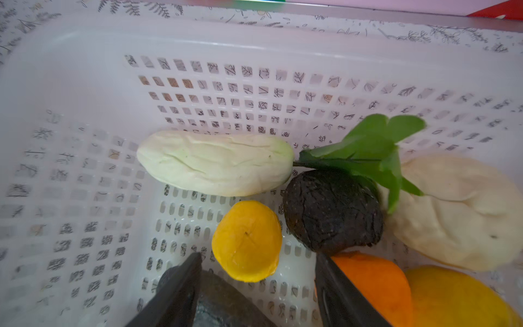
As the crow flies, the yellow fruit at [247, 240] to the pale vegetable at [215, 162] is 0.06 metres.
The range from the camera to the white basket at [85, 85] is 0.11 metres.
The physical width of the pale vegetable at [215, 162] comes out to 0.05 metres.
